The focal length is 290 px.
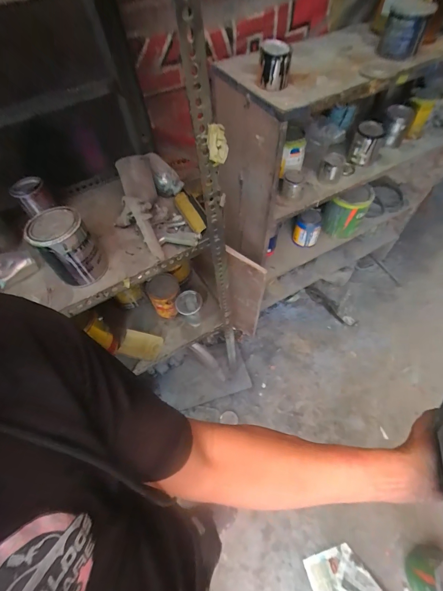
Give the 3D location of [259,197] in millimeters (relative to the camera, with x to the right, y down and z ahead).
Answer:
(110, -286, 843)

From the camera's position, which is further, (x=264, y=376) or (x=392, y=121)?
(x=264, y=376)

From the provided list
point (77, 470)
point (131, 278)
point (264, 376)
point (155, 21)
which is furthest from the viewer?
point (264, 376)

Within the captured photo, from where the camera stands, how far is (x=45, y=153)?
83.3 centimetres

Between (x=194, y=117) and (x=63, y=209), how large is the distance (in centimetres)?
31.2

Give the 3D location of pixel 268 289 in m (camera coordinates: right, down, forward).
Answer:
(0.218, -0.025, 1.329)

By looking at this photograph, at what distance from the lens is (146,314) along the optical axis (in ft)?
3.40

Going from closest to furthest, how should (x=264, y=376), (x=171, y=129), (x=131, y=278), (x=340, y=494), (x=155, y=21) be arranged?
(x=340, y=494), (x=131, y=278), (x=155, y=21), (x=171, y=129), (x=264, y=376)

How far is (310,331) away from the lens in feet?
4.85

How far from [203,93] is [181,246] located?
30.2 cm

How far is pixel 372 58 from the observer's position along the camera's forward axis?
2.392 ft

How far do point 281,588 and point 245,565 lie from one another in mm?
133

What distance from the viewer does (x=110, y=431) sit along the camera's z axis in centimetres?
24.1

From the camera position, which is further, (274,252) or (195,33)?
(274,252)

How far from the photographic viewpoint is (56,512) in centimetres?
18.0

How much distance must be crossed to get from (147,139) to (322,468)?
865mm

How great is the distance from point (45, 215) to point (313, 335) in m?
1.27

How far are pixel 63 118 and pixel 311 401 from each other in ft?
4.43

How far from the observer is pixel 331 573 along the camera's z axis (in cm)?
98.4

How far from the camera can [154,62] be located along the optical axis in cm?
78.4

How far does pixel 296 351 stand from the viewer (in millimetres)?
1438

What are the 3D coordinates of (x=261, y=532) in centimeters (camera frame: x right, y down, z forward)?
(15.1, 88.4, 107.6)
